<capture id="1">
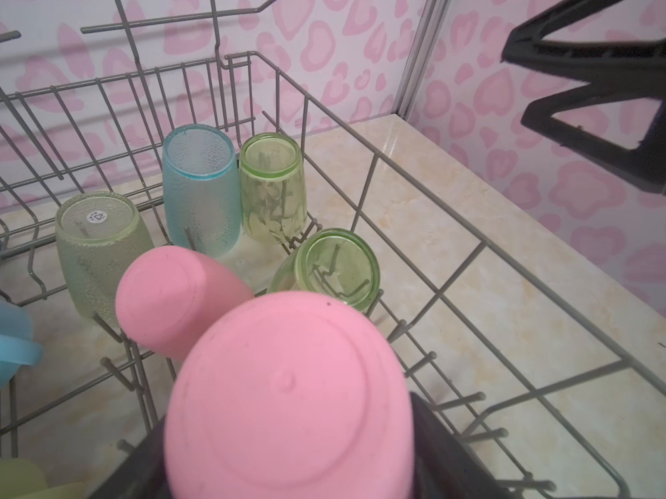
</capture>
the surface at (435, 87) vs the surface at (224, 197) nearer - the surface at (224, 197)
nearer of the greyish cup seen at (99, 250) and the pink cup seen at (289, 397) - the pink cup
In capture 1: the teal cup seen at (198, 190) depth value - 21.5 centimeters
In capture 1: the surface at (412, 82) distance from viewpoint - 64.4 centimeters
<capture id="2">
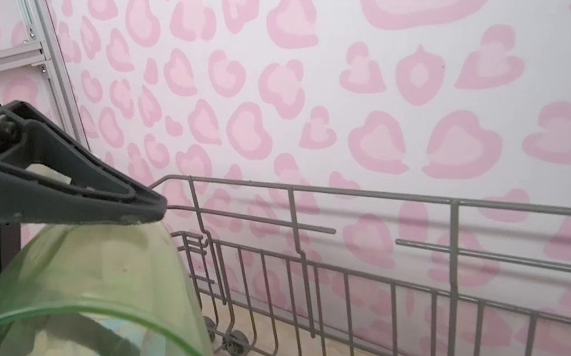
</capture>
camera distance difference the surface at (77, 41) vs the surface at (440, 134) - 19.9 centimeters
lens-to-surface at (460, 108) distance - 40.1 centimeters
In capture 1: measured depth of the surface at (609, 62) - 12.2 centimeters
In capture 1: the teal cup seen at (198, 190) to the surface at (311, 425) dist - 20.2 centimeters
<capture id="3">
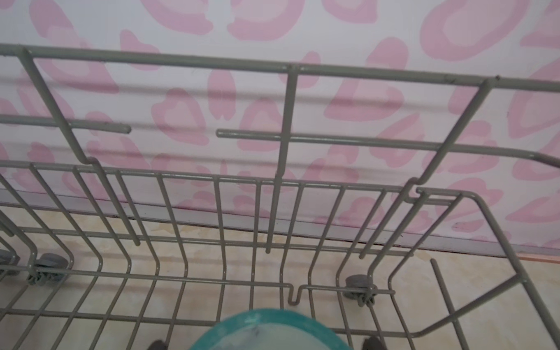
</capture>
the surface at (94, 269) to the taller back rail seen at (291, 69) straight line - 28.9 centimeters
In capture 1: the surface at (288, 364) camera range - 7.0 centimeters
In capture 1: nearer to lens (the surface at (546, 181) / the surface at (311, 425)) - the surface at (311, 425)
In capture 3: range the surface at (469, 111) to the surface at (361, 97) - 14.0 centimeters
